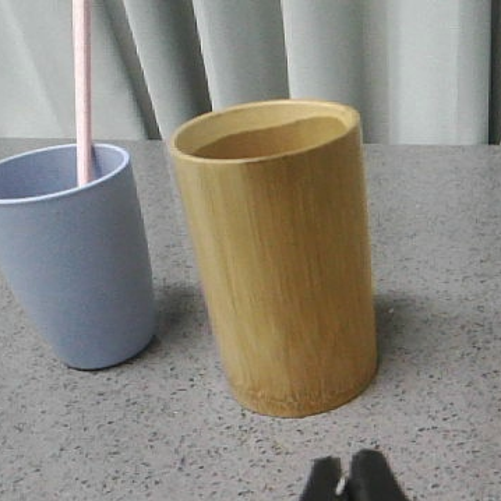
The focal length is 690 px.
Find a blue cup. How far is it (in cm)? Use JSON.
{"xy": [67, 243], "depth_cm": 32.0}
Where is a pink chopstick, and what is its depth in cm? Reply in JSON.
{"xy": [80, 52], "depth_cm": 34.2}
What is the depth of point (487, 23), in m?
0.576
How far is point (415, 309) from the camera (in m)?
0.401
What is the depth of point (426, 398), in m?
0.332
